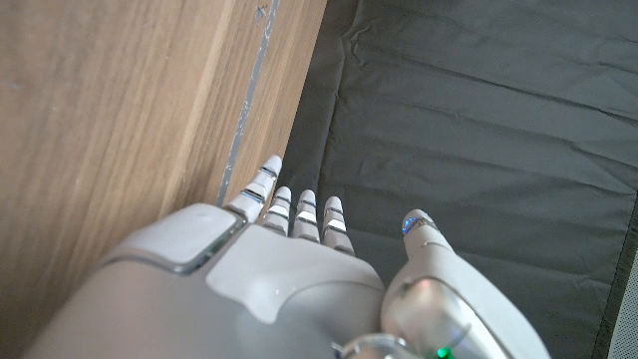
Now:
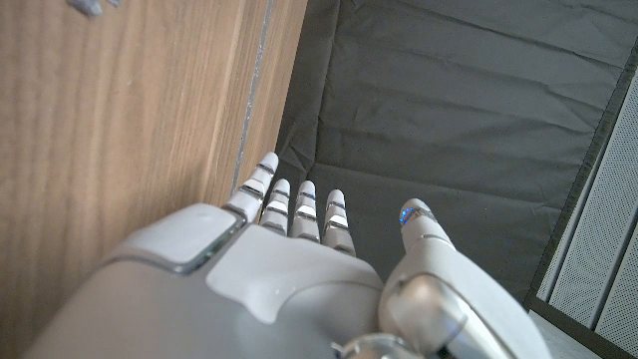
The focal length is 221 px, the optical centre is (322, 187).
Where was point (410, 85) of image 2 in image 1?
[419, 139]
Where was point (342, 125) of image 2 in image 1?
[345, 179]
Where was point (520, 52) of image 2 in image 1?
[539, 108]
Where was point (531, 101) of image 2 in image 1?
[557, 158]
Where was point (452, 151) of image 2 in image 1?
[470, 211]
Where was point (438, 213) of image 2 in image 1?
hidden
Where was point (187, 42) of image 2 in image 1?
[92, 108]
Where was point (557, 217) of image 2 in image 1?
[607, 294]
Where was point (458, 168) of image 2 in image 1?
[479, 230]
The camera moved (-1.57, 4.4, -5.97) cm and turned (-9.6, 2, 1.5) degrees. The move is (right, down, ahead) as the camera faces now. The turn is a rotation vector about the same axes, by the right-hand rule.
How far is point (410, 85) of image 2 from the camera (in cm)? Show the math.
Same point in image 1: (419, 139)
Lens distortion: small, but non-square pixels can throw off triangulation
Depth ≈ 56.1 cm
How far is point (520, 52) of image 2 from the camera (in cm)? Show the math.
Same point in image 1: (539, 108)
Lens distortion: small, but non-square pixels can throw off triangulation
Depth ≈ 56.3 cm
